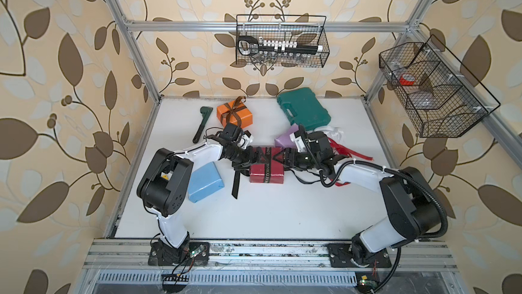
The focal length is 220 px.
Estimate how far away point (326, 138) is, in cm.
71.9
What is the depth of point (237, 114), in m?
1.05
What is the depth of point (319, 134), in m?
0.74
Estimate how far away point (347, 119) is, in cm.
111.7
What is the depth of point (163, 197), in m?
0.48
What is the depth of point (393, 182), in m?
0.47
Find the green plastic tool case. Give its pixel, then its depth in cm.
(302, 108), 112.3 cm
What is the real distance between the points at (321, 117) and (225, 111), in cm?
46.2
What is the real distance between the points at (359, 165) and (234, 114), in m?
0.60
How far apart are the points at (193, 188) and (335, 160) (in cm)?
51.3
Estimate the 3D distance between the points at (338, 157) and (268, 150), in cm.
30.7
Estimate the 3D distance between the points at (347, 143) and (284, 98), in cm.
37.3
